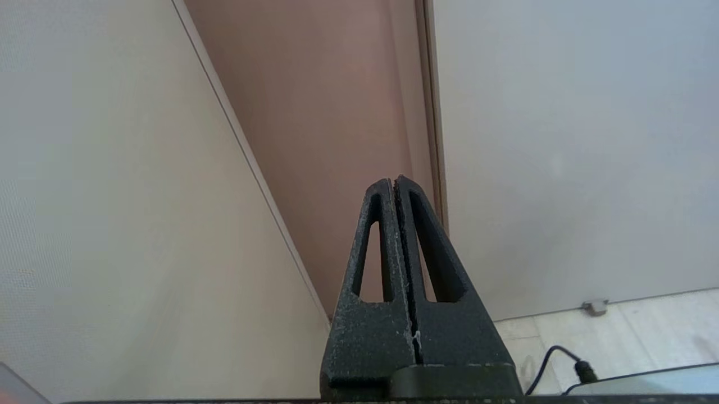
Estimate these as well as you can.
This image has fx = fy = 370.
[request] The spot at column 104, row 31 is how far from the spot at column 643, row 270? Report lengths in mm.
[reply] Roughly 1027 mm
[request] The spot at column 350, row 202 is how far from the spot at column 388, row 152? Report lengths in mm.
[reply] Roughly 139 mm
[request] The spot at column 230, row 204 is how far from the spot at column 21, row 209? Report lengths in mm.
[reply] Roughly 248 mm
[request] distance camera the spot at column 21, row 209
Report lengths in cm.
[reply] Roughly 22.7 cm
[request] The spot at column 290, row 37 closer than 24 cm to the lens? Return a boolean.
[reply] False
